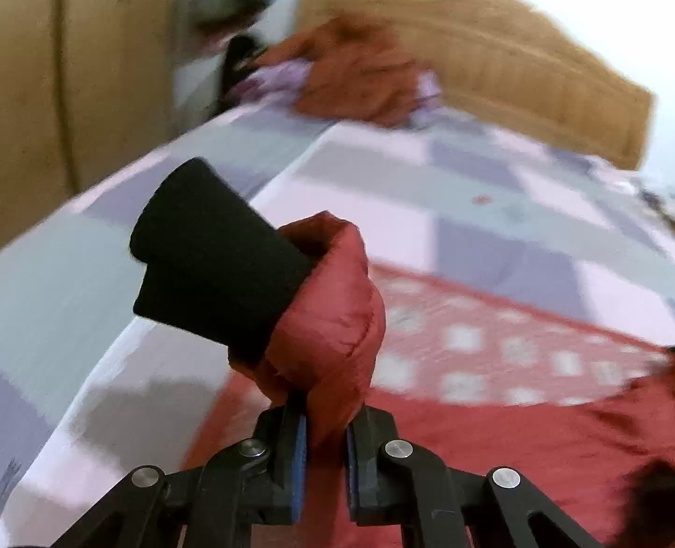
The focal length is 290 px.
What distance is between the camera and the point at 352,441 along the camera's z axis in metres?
0.080

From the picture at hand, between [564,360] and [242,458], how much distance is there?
342 mm

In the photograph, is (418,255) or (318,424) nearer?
(318,424)

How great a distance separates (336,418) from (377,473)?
2.5 cm

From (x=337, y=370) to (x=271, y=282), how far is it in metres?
0.035

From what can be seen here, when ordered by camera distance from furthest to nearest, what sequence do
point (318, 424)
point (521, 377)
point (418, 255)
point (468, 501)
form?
point (418, 255)
point (521, 377)
point (318, 424)
point (468, 501)

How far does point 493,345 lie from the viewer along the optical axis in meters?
0.261

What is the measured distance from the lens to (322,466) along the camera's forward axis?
0.089 meters

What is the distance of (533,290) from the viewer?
33.7 cm

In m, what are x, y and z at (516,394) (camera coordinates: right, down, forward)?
(0.164, 0.109, 0.221)

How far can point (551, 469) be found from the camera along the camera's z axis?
0.549 feet

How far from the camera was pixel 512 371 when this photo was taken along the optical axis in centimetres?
24.0

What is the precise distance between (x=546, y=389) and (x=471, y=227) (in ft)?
0.857

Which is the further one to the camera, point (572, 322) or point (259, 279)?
point (572, 322)

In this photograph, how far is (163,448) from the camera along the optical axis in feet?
0.601

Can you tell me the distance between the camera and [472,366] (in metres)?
0.240

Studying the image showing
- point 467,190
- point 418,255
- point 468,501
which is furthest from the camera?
point 467,190

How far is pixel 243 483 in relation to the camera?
0.058m

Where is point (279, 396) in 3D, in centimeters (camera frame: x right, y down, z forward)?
(-2.1, 4.5, 10.1)

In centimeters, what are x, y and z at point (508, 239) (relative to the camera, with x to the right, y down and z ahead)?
(26.6, -5.4, 41.0)

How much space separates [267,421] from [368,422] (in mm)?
32

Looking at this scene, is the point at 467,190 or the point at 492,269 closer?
the point at 492,269

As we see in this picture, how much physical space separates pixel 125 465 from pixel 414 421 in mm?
238
